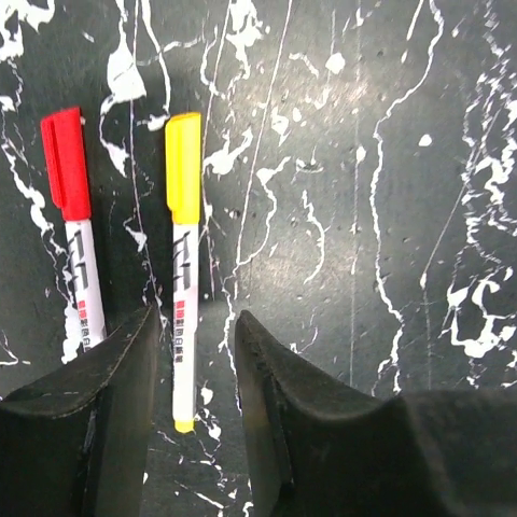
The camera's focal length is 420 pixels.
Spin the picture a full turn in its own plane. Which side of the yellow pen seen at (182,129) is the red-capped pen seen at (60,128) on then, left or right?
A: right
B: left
B
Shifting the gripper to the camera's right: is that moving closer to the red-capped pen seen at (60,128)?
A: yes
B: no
B
